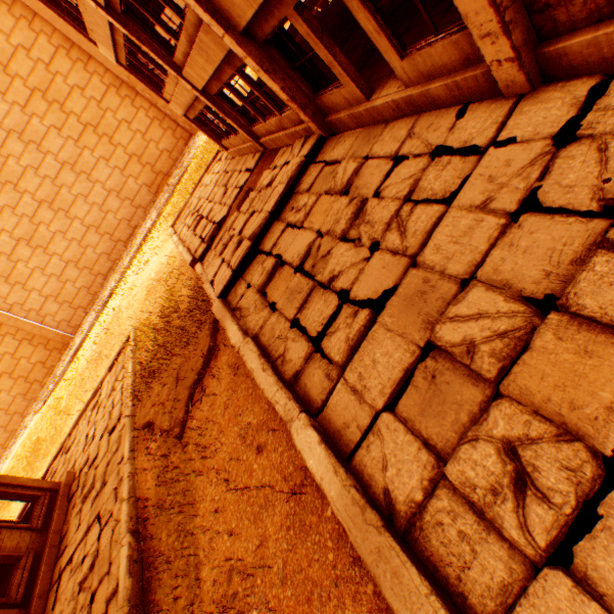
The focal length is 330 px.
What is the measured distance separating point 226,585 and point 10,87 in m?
38.0

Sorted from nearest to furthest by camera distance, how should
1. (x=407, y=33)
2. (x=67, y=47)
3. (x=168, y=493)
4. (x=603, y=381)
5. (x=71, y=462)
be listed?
(x=603, y=381) < (x=407, y=33) < (x=168, y=493) < (x=71, y=462) < (x=67, y=47)

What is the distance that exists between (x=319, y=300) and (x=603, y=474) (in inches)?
151

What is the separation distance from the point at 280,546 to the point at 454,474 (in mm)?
2809

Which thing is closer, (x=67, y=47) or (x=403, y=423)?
(x=403, y=423)

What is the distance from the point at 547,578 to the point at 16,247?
1565 inches

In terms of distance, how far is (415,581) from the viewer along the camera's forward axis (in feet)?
8.12

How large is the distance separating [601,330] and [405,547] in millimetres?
2280

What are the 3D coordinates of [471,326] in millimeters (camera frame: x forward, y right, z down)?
(3125, 1563, 183)

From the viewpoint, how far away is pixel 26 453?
2283 cm

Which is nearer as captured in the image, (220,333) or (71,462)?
(220,333)

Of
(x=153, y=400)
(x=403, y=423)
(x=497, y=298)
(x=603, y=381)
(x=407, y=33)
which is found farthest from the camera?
(x=153, y=400)

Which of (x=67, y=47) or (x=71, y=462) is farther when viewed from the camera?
(x=67, y=47)

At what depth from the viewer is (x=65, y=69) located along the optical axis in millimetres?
27029

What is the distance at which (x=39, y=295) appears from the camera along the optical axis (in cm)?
3140

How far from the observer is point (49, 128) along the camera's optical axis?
27.8m

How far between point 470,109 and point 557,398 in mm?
4120

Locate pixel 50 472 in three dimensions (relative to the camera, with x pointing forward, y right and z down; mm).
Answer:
(17864, -14029, 9040)

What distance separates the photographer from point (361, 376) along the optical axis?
3.95m

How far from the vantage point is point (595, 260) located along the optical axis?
2.58m

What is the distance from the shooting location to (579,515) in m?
2.13

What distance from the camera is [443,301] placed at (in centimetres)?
355

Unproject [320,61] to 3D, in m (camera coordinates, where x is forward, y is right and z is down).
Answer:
(10.53, 0.43, -7.97)
